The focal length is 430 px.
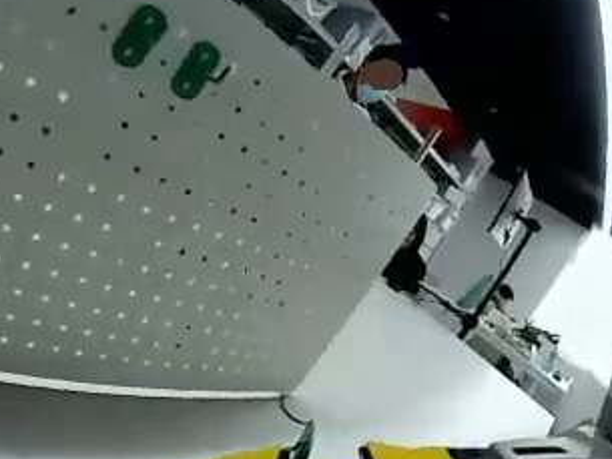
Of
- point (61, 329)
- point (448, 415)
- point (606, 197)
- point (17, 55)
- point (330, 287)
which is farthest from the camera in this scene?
point (606, 197)

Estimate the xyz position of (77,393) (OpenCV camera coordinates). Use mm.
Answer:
(-228, 159, 353)

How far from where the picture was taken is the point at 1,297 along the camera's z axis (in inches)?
10.64

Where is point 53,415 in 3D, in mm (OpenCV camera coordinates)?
(-231, 165, 306)

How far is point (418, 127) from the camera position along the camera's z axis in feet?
13.764

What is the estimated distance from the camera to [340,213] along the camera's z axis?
18.01 inches

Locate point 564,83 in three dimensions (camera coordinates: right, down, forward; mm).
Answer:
(2212, -1292, 3009)

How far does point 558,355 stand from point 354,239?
4892 millimetres

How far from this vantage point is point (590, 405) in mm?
3738

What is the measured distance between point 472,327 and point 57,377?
83.09 inches

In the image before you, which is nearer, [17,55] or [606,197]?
[17,55]

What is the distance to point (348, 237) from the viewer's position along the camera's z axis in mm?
489

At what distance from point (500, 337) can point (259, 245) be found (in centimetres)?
327.3

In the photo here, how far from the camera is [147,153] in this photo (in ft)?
0.976

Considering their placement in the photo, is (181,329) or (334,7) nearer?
(181,329)

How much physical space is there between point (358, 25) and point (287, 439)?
2.799m

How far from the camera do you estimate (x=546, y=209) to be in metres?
4.994

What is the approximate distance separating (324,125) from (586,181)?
16.496 feet

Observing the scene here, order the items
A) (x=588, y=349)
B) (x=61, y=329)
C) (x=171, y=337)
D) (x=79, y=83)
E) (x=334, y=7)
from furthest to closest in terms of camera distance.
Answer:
(x=588, y=349), (x=334, y=7), (x=171, y=337), (x=61, y=329), (x=79, y=83)

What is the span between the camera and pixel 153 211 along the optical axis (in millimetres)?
324

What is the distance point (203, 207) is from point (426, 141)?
3452 mm

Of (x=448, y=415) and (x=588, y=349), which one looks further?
(x=588, y=349)

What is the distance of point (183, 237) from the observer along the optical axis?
354 millimetres
